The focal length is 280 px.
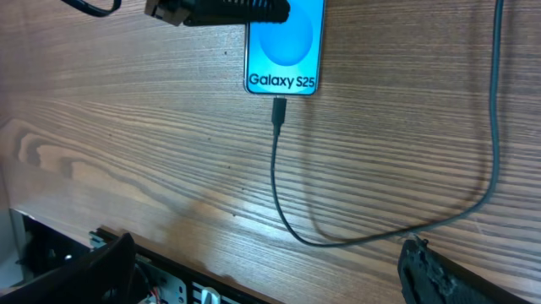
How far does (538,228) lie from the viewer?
203 mm

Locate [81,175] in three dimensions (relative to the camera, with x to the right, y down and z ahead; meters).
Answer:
(-0.342, 0.044, 0.499)

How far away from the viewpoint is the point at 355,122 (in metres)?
0.25

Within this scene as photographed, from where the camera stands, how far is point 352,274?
282mm

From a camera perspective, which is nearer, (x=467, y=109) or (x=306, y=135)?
(x=467, y=109)

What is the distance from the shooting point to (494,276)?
8.78 inches

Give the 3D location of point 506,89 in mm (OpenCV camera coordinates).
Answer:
(172, -45, 195)

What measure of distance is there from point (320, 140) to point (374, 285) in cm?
15.6

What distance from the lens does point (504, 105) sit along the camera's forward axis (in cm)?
19.8

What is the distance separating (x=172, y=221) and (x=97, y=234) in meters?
0.19

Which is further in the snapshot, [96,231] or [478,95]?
[96,231]

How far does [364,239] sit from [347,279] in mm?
53

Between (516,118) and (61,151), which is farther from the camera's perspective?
(61,151)

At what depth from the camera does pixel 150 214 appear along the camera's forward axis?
1.397 feet

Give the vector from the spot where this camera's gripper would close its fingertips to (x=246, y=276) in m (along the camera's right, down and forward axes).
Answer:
(-0.028, 0.128, 0.259)

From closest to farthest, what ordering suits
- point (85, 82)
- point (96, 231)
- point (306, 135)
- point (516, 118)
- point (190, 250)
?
1. point (516, 118)
2. point (306, 135)
3. point (190, 250)
4. point (85, 82)
5. point (96, 231)

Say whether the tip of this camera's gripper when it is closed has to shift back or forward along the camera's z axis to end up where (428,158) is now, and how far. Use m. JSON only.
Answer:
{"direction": "forward", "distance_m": 0.133}

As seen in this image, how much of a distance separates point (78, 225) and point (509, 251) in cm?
66.4

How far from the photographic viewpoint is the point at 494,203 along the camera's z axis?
213 millimetres

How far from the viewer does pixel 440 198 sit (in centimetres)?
23.0

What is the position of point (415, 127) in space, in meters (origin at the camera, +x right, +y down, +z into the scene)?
(0.123, -0.020, 0.228)

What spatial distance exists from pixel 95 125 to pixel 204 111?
23.4 cm

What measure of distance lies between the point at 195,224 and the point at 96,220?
0.835 ft

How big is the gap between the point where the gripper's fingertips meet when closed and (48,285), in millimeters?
60

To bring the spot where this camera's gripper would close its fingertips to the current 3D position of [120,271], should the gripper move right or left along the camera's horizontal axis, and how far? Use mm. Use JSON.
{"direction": "left", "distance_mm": 46}

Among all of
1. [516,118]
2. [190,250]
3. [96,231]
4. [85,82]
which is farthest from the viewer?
[96,231]

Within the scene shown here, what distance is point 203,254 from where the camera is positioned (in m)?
0.39
